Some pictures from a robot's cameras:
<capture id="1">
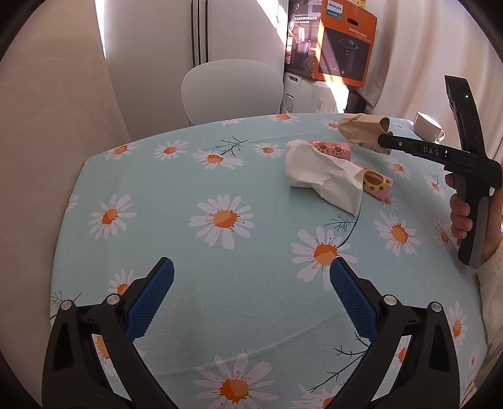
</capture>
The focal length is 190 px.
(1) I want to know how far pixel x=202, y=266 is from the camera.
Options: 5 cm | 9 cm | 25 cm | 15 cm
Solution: 15 cm
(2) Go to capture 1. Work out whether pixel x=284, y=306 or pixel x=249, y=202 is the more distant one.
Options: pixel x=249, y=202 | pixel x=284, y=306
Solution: pixel x=249, y=202
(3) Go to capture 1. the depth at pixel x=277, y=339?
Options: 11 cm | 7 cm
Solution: 11 cm
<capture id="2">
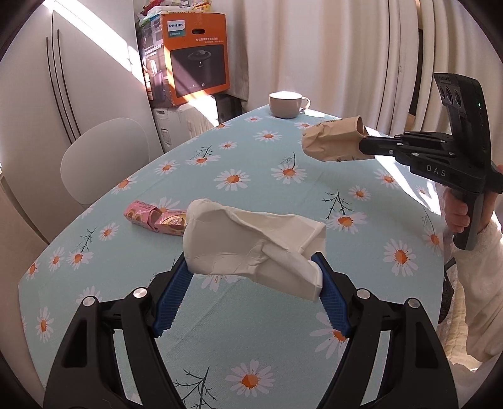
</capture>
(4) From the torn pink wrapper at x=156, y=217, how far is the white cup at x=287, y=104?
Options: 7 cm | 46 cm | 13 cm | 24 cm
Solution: 46 cm
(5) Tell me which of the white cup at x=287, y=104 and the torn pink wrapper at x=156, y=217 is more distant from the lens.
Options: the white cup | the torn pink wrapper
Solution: the white cup
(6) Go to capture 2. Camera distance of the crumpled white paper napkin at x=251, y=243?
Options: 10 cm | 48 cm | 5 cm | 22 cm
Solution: 10 cm
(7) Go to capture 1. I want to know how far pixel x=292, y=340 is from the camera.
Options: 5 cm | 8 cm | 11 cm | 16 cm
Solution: 11 cm
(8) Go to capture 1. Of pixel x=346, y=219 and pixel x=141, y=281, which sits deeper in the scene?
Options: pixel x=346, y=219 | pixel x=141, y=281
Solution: pixel x=346, y=219
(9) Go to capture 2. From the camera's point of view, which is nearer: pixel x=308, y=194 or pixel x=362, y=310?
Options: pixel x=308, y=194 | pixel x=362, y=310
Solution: pixel x=362, y=310
